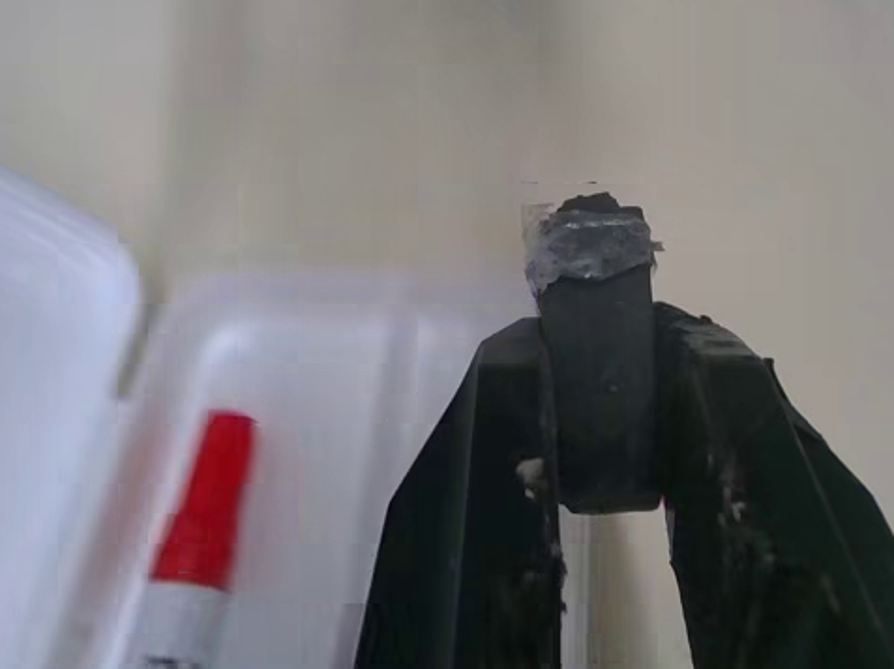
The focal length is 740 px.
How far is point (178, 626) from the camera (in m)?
0.14
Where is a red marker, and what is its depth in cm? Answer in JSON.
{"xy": [182, 611], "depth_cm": 13.7}
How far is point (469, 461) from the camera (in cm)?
6.8
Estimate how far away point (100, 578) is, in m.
0.14
